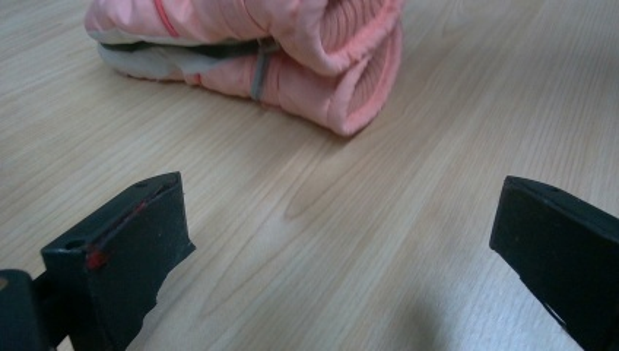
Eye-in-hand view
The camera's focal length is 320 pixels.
Prompt: Where along the depth axis is the spot at <200, 192>, counting from the camera?
1) 218 millimetres
2) 106 millimetres
3) 152 millimetres
Response: 3)

Prompt: Which one is more in the foreground, the spot at <228, 262> or the spot at <508, 212>?
1) the spot at <508, 212>
2) the spot at <228, 262>
Response: 1)

Prompt: The spot at <323, 57> is how far from the camera?
1) 87 millimetres
2) 137 millimetres
3) 55 millimetres
4) 217 millimetres
Response: 2)

Prompt: Tell me how far it is between the spot at <63, 160> and the spot at <200, 192>.
1) 84 millimetres
2) 44 millimetres
Response: 1)

Prompt: The spot at <190, 108> — depth?
1) 387 millimetres
2) 192 millimetres
Response: 2)

Prompt: how far behind the spot at <63, 160>, depth-wise, is the spot at <481, 84>?
1) 27 millimetres
2) 92 millimetres
3) 15 millimetres
4) 50 millimetres
Response: 1)

Prompt: The spot at <190, 108> from the spot at <508, 212>, distance?
1) 49 millimetres
2) 324 millimetres
3) 173 millimetres
4) 93 millimetres
Response: 3)

